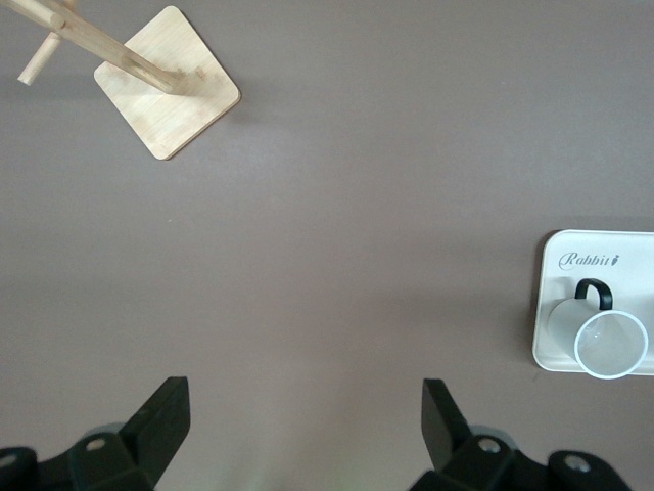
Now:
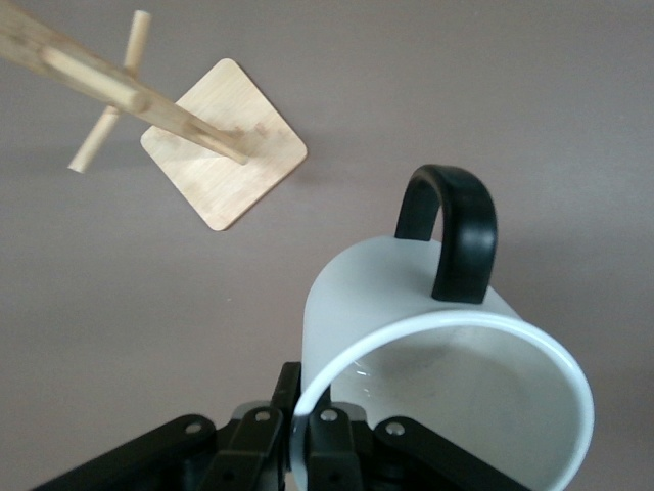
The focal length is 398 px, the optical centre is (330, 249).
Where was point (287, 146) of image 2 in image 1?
[222, 89]
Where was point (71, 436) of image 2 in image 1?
[29, 334]
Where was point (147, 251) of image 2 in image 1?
[99, 175]
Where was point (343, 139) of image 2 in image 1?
[272, 86]
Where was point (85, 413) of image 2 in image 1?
[42, 315]
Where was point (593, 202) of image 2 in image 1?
[477, 153]
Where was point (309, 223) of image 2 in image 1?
[240, 158]
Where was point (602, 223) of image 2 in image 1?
[483, 171]
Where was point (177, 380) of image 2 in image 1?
[123, 288]
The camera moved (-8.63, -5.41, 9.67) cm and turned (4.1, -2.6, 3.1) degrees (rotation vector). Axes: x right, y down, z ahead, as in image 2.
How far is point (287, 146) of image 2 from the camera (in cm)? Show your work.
In image 1: (222, 89)
Lens distortion: small
With the camera's turn undone = (222, 89) rotated by (-4.1, 2.6, -3.1) degrees = (236, 128)
Disparity in x = 236 - 287 = -51 px
Pixels from centre = 236 - 330 = -94 px
Depth = (focal length · move right - pixels from centre · move ahead) / disparity = (398 · (-8.63) - (-94) · 9.67) / (-51) = (-3434.74 - (-908.98)) / (-51) = -2525.76 / (-51) = 49.5 cm
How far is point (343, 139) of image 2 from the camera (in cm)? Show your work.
In image 1: (272, 86)
Lens distortion: small
With the camera's turn undone = (272, 86) rotated by (-4.1, 2.6, -3.1) degrees = (284, 122)
Disparity in x = 284 - 343 = -59 px
Pixels from centre = 284 - 330 = -46 px
Depth = (focal length · move right - pixels from centre · move ahead) / disparity = (398 · (-8.63) - (-46) · 9.67) / (-59) = (-3434.74 - (-444.82)) / (-59) = -2989.92 / (-59) = 50.7 cm
